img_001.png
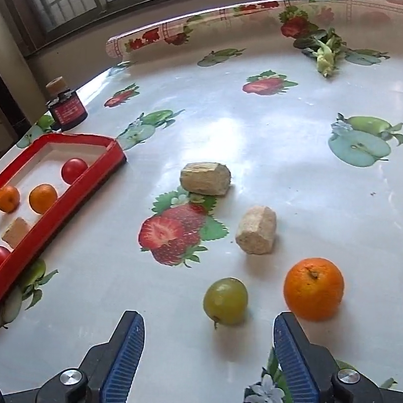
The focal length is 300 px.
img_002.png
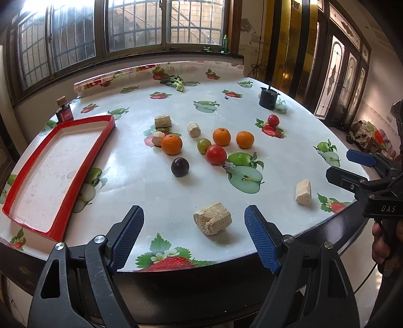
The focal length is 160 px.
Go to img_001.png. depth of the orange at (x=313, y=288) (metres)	0.151
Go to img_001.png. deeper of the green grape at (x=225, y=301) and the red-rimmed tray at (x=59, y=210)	red-rimmed tray
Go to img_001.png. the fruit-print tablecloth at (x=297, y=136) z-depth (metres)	0.277
